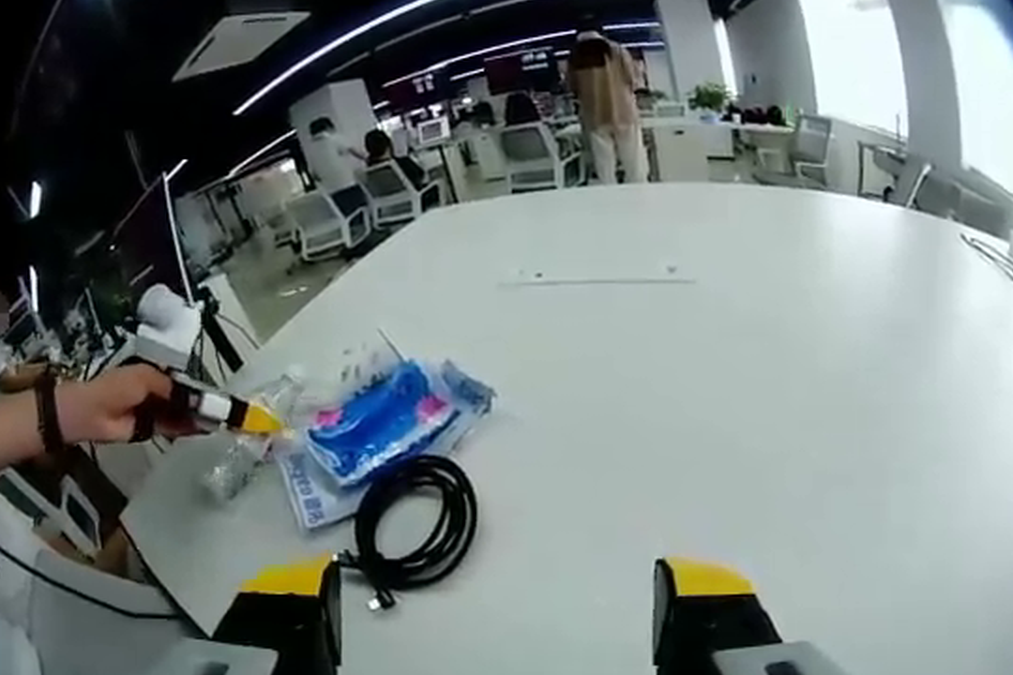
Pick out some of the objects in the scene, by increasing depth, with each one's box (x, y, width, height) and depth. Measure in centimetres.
coiled black cable: [343, 456, 135, 153]; 26.1 cm
blue plastic package: [278, 360, 217, 171]; 31.7 cm
blue plastic package: [306, 360, 154, 128]; 35.9 cm
green potted plant: [688, 82, 44, 38]; 228.6 cm
white office chair: [499, 124, 84, 69]; 240.5 cm
black computer monitor: [484, 49, 77, 47]; 244.3 cm
white office chair: [362, 159, 81, 68]; 272.2 cm
black computer monitor: [385, 69, 69, 43]; 279.4 cm
white office chair: [287, 189, 84, 72]; 286.1 cm

